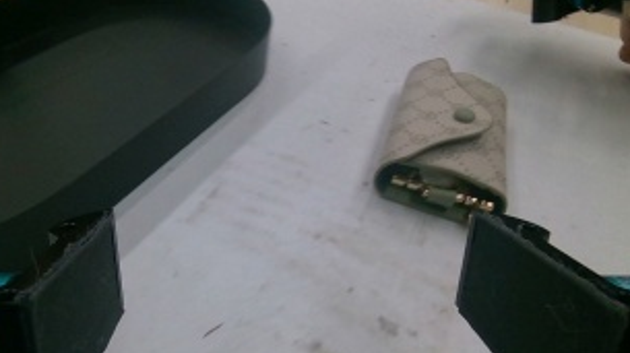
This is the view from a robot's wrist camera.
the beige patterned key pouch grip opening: 5.7 cm
